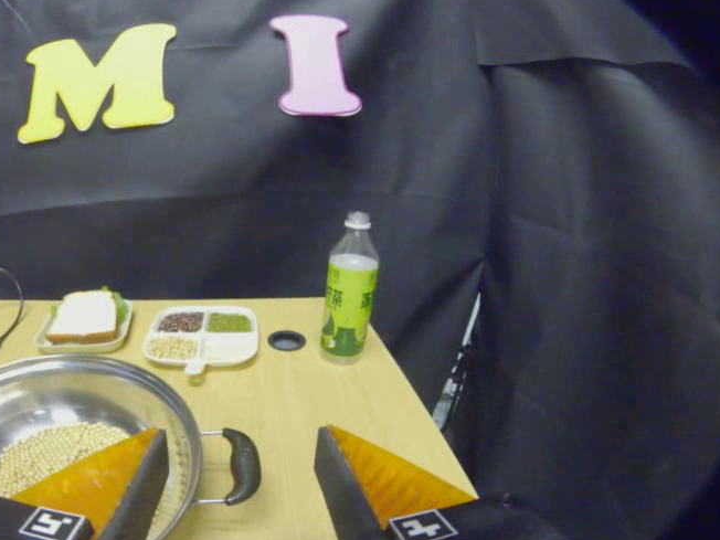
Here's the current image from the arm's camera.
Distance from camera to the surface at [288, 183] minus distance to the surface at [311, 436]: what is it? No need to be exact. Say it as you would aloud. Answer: thirty-nine centimetres
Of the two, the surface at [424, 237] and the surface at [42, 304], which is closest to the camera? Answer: the surface at [42, 304]
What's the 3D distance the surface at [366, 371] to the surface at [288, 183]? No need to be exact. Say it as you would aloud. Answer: forty-seven centimetres
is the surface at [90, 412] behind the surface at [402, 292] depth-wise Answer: nope
